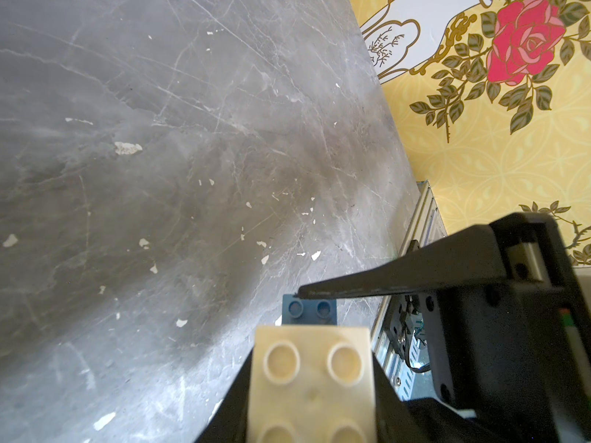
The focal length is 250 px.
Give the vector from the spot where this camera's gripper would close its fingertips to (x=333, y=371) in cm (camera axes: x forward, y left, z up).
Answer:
(-2.8, -0.6, 1.0)

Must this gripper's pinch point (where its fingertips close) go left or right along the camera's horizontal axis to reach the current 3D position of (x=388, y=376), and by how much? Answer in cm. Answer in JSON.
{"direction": "right", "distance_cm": 2.4}

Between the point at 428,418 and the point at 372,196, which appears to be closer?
the point at 428,418

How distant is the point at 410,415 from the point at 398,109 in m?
0.631

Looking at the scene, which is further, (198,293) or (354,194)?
(354,194)

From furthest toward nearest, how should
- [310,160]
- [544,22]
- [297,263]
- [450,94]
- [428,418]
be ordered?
[450,94] > [544,22] > [310,160] > [297,263] > [428,418]

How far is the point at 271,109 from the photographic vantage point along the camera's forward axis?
0.857 ft

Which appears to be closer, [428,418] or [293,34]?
[428,418]

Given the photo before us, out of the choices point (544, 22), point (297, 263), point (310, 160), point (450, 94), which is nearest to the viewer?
point (297, 263)

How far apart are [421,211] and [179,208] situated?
0.522 metres

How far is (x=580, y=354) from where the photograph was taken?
0.077 metres

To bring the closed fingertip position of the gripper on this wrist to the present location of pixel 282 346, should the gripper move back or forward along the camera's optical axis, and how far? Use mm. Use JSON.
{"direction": "back", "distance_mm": 27}

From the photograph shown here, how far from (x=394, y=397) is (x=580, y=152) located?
2.182 ft

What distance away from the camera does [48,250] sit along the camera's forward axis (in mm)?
132

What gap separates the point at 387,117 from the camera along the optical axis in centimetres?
49.9

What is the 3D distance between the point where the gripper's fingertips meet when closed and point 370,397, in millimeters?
34

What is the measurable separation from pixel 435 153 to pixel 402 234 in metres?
0.255

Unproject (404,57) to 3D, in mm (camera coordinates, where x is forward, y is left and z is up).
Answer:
(518, -238, 334)

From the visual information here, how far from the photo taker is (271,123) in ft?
0.849

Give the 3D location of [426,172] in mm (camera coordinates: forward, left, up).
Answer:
(615, -335, 116)

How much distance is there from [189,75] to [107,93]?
0.209 ft

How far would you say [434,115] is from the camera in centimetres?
54.4

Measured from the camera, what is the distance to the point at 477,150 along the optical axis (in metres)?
0.534

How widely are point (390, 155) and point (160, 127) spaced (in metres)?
0.417

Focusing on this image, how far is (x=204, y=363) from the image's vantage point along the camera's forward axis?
176 mm

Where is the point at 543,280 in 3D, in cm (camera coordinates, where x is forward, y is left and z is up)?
(8.5, -8.9, -2.0)

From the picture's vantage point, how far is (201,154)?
0.198 meters
